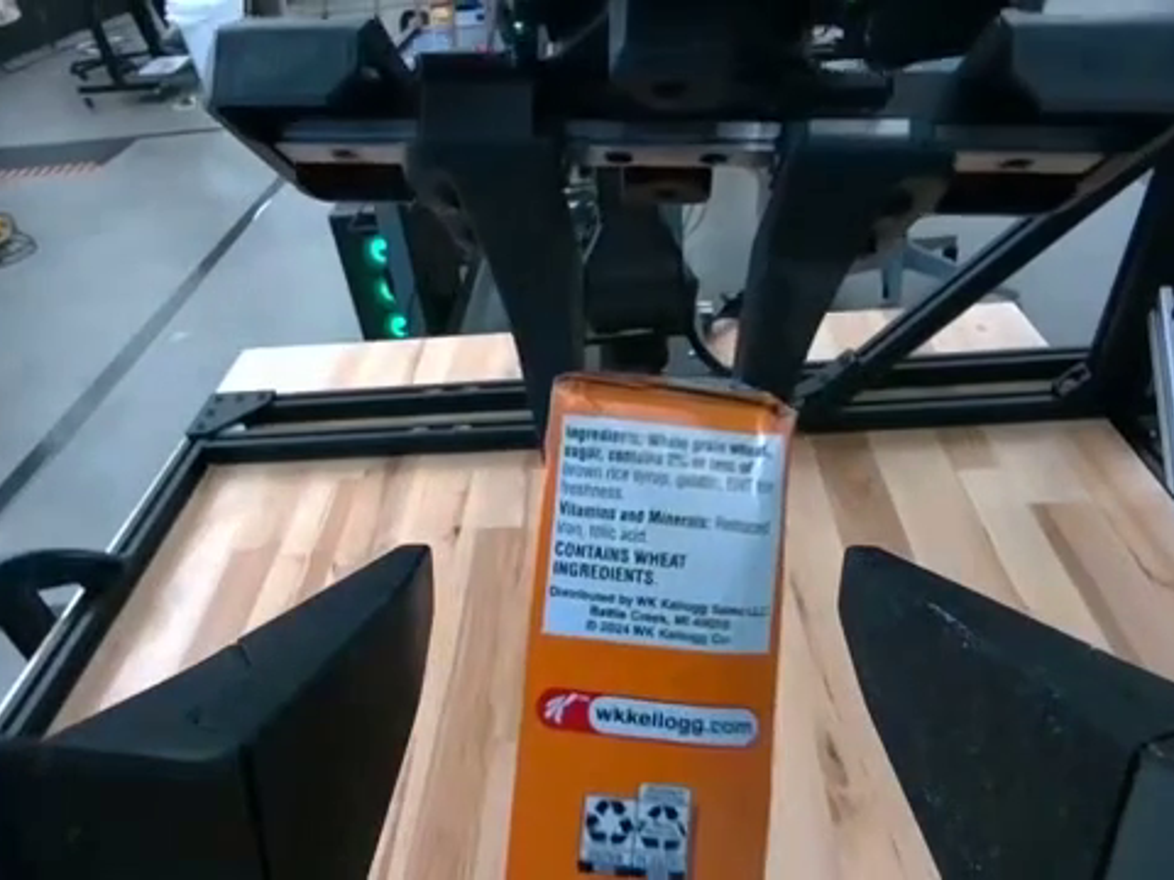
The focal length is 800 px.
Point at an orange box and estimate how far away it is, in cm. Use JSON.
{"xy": [649, 707], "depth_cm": 11.8}
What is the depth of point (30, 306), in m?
3.129
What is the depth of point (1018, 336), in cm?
70.5
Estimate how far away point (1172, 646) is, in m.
0.449
